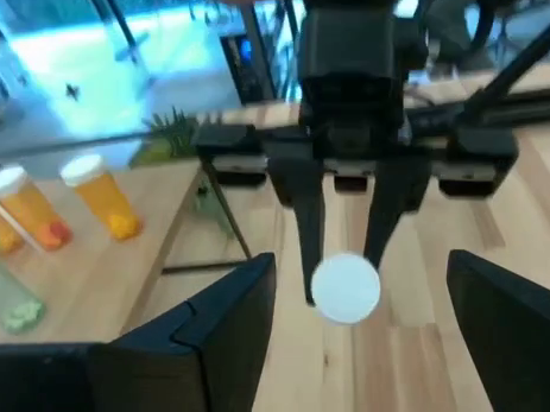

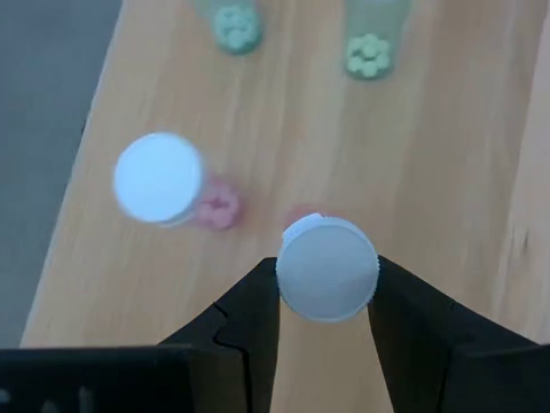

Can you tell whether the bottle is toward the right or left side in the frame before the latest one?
left

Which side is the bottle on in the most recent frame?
right

